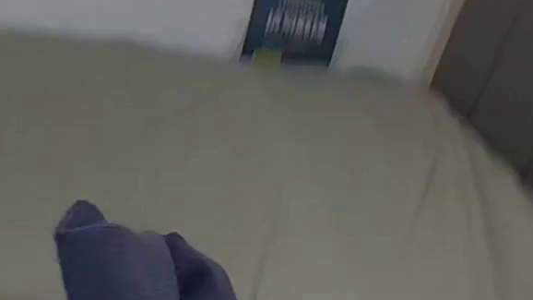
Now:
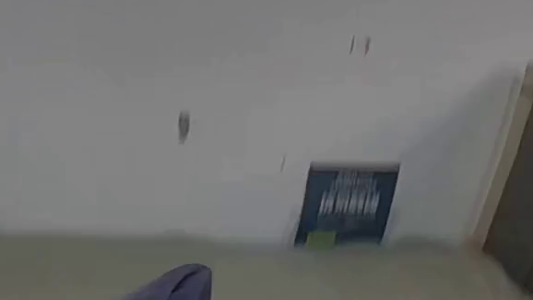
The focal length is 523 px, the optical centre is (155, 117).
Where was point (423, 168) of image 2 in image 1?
out of view
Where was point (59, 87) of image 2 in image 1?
out of view
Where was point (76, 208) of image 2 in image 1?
[27, 4]
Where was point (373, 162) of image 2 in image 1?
out of view
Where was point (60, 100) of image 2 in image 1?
out of view
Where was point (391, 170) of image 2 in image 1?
out of view
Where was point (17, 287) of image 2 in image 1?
out of view
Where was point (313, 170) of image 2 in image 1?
out of view
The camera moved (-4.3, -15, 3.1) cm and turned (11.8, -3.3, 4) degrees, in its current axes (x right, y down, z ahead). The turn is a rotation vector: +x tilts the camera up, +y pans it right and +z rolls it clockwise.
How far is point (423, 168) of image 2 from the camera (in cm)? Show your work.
Match in image 1: out of view, so can't triangulate
Depth by eye ≈ 86.6 cm
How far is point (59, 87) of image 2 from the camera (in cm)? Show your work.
Match in image 1: out of view, so can't triangulate
Depth by eye ≈ 79.1 cm
